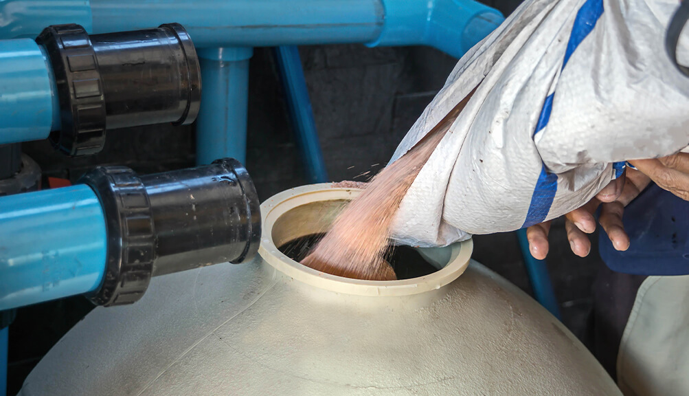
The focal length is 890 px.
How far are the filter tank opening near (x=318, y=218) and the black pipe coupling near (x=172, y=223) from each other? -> About 38.3 cm.
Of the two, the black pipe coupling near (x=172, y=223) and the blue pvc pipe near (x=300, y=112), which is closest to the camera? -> The black pipe coupling.
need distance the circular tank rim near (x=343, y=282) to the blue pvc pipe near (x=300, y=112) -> About 49.9 cm.
